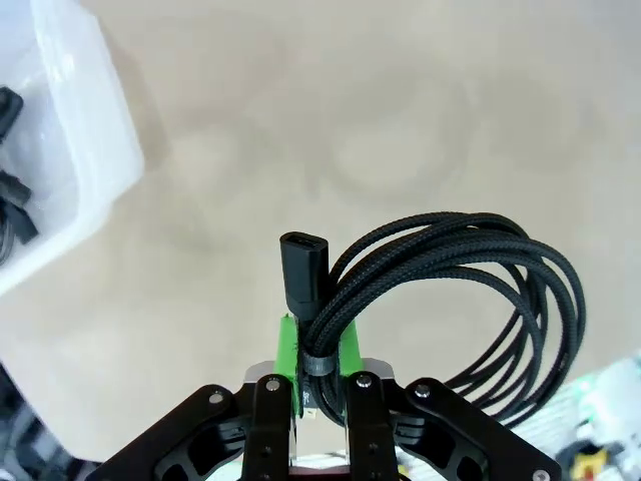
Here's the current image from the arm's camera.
Depth of the spot at (223, 57) from the viewer? Roughly is fine. Say it as you would aloud. twenty-five centimetres
Depth reading at the spot at (70, 79)? Roughly is fine. Say it as you would aloud. twenty-four centimetres
Can you estimate how far the spot at (367, 220) is from the spot at (463, 51)? Roughly is fine. Say it as you would aloud. sixteen centimetres
Find the depth of the spot at (538, 309). Roughly is fine. Say it as you would aloud. fourteen centimetres
Range to the spot at (463, 51)? Roughly is fine. Say it as you would aloud. twenty-five centimetres
How far away does the spot at (367, 220) sit from the point where this was shot? Roughly is fine. Say it as you would aloud. thirty centimetres
The spot at (492, 456) is how far from the camera? Roughly is fine. Say it as you would aloud. seven centimetres
